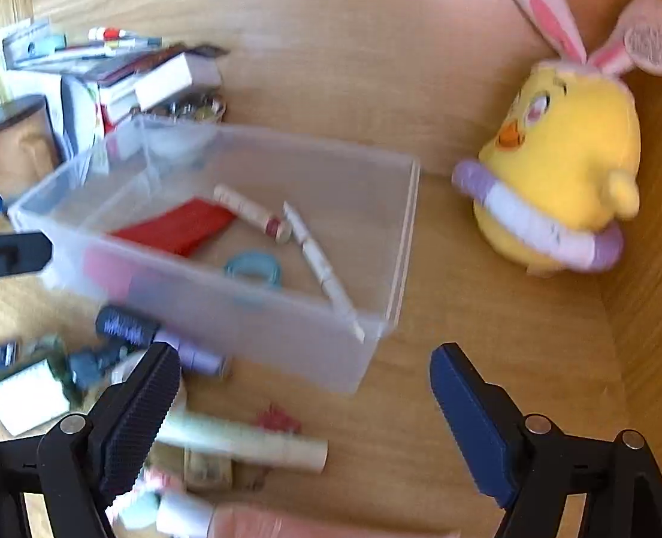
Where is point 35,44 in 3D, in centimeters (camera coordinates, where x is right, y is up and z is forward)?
(-41.1, 31.6, 32.1)

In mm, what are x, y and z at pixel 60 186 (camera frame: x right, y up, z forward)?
(-204, 62, 221)

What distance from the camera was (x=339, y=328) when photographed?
0.535 ft

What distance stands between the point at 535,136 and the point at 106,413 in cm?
28.6

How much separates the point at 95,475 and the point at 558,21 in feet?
1.293

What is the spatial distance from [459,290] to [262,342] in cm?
16.2

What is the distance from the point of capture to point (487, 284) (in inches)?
11.16

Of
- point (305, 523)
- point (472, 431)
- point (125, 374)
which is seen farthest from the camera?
point (125, 374)

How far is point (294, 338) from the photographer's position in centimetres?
17.9

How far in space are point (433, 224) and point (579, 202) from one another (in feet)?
0.473

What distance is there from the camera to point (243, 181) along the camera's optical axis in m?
0.316

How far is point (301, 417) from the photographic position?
7.68 inches

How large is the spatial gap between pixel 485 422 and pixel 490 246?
0.898 feet

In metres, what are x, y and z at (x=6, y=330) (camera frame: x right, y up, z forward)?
(-0.246, -0.051, 0.199)

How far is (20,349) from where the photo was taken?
0.191 meters

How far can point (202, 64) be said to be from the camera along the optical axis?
33.9cm

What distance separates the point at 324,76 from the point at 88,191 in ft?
0.865

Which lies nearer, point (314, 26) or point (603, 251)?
point (603, 251)

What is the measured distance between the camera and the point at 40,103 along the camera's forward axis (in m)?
0.249

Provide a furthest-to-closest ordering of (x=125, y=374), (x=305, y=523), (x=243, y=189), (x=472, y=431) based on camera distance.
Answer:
(x=243, y=189) → (x=125, y=374) → (x=305, y=523) → (x=472, y=431)

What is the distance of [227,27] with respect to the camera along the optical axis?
0.337m

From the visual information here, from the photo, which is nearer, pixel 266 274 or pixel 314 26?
pixel 266 274
